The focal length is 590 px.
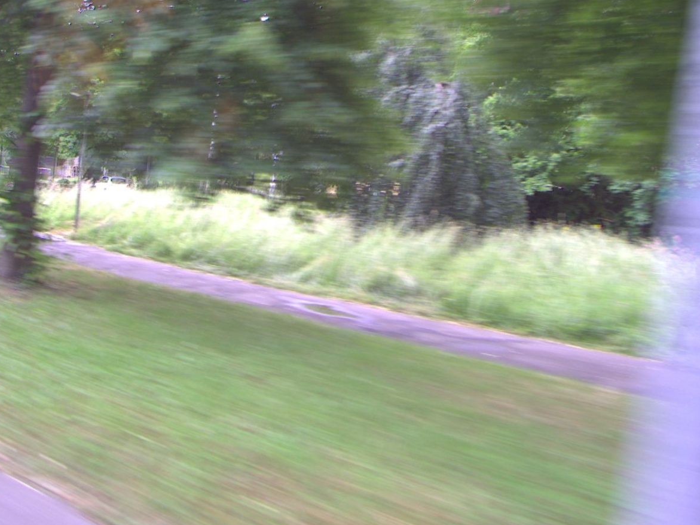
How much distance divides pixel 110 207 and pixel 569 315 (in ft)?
49.2

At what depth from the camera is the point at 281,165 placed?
590 centimetres

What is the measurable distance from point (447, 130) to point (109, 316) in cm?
1225

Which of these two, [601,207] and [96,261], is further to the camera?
[601,207]

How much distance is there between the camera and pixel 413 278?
12138 mm

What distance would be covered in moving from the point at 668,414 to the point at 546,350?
3449 millimetres

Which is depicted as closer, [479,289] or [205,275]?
[479,289]

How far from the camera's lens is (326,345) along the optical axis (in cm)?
621

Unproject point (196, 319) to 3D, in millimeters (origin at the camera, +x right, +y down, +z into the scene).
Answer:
(-1794, 640, 6725)

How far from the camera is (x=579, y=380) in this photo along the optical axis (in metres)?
6.92

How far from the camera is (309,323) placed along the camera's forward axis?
7.92 m

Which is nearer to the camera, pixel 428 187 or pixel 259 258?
pixel 259 258

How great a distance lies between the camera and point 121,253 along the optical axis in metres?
14.5

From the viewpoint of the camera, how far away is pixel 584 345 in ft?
32.5

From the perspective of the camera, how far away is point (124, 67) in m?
4.95

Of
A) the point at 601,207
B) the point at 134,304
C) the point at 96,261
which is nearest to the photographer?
the point at 134,304

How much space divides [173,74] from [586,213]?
25.3 meters

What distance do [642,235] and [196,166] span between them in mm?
24019

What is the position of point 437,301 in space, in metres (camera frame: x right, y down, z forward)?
(1.59, 0.68, 11.32)

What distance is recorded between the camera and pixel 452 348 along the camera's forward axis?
28.1ft

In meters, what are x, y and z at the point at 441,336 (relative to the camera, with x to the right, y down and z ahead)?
(1.33, 1.06, 9.13)

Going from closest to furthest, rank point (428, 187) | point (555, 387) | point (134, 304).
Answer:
1. point (555, 387)
2. point (134, 304)
3. point (428, 187)

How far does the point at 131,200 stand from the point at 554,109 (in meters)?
18.1
